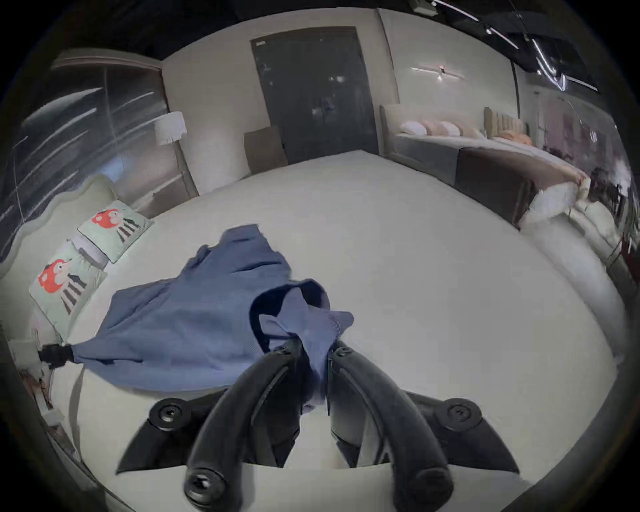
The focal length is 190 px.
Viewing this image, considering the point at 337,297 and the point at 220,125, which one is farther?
the point at 220,125

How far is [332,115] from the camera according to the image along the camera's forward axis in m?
2.123

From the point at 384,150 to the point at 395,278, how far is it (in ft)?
9.690

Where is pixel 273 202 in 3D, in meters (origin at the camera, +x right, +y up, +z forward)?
(-0.144, 0.169, 0.556)

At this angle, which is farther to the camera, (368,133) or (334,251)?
(368,133)

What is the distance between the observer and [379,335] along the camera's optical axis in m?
0.175

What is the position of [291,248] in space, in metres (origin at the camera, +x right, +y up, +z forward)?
(-0.050, 0.016, 0.330)

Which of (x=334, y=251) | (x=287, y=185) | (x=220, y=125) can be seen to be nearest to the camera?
(x=334, y=251)

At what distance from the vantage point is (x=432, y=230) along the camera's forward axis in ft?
0.962

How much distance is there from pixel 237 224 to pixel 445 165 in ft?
5.832

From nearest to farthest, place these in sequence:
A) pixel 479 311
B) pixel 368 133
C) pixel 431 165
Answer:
pixel 479 311 → pixel 431 165 → pixel 368 133

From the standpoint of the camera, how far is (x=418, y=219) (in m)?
0.330

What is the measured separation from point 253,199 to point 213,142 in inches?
90.38

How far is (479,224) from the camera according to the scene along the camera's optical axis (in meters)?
0.280

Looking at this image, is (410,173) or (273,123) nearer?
(410,173)

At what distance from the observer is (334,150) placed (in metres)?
2.440

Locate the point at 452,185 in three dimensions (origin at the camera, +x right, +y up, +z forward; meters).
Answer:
(1.165, 0.630, 1.327)

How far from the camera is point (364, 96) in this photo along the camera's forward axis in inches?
77.88

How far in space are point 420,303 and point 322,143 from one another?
2725 mm

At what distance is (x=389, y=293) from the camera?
0.698 feet

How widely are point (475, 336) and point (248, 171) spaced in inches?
110.88

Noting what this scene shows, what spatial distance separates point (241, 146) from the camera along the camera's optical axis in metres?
2.161

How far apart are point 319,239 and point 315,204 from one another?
0.166 metres
